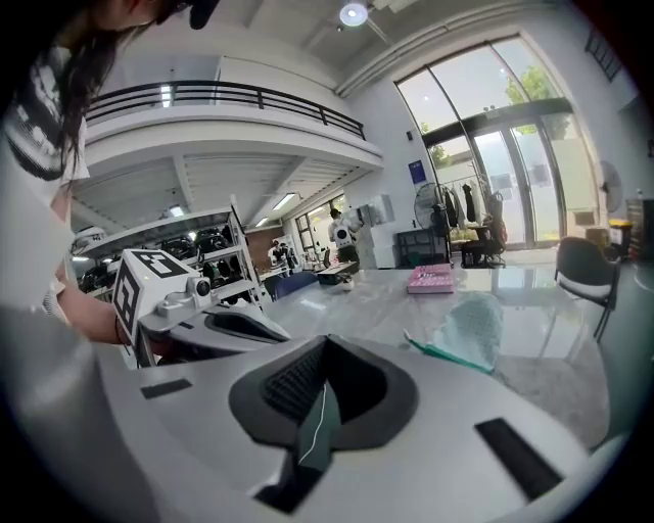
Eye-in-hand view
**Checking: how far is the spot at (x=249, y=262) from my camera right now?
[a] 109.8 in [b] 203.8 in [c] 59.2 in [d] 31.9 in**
[c] 59.2 in

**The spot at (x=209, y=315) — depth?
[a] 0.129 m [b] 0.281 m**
[a] 0.129 m

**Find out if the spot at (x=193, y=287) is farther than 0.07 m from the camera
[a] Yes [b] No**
[a] Yes

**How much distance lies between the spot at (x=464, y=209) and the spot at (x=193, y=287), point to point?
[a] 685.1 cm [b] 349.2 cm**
[b] 349.2 cm

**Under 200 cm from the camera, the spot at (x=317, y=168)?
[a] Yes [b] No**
[b] No

